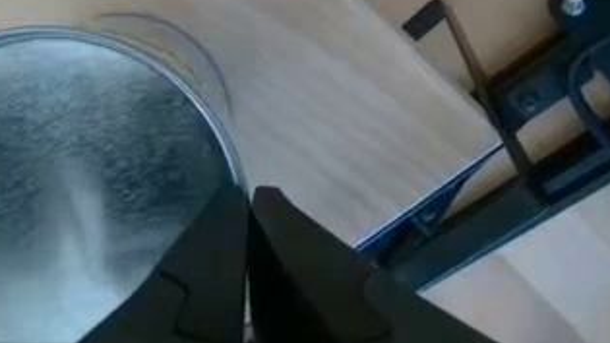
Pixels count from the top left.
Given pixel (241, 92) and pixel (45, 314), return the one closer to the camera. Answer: pixel (45, 314)
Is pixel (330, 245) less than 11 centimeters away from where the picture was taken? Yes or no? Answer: yes
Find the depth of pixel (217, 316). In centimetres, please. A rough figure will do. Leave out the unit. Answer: 6
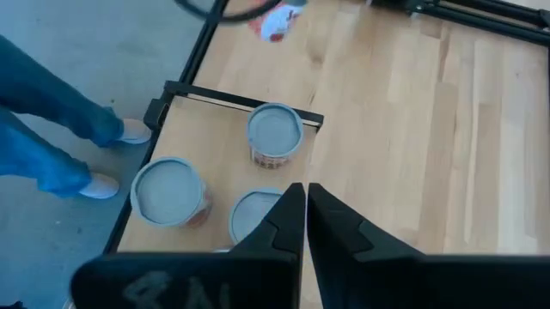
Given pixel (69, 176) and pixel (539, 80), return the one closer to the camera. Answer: pixel (539, 80)
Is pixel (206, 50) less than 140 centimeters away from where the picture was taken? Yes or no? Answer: yes
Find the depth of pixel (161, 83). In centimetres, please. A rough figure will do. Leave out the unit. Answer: 140
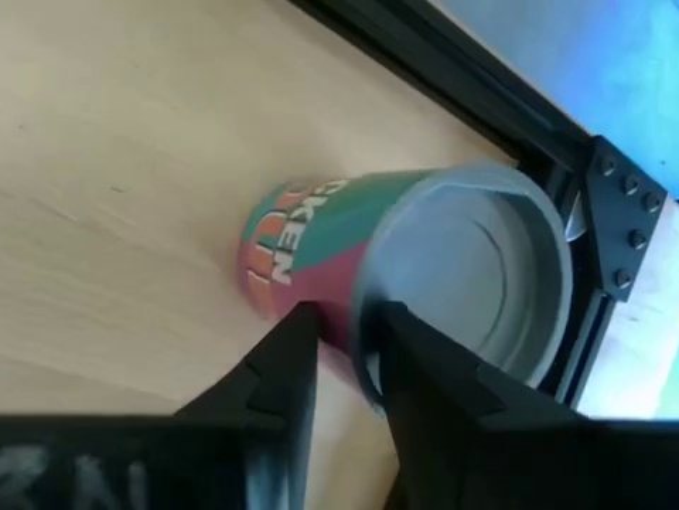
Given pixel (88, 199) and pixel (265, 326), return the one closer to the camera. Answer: pixel (88, 199)
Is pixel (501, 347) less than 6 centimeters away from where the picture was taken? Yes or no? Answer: no
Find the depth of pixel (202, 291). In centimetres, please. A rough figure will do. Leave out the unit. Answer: 16
